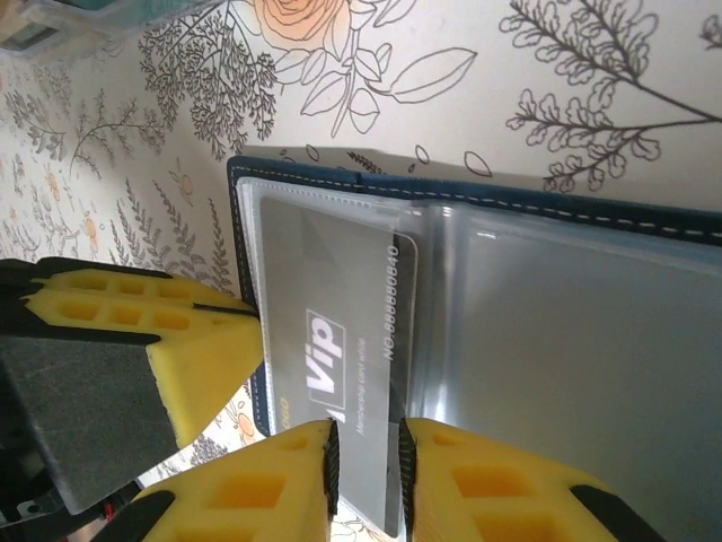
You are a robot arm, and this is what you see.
(1) How far away along the pointing direction is the grey card from the gripper fingertips? A rough figure will do.
Solution: 1 inch
(2) Which vertical way does the arm shift, in its camera's picture, to aim straight at the grey card?
Solution: Up
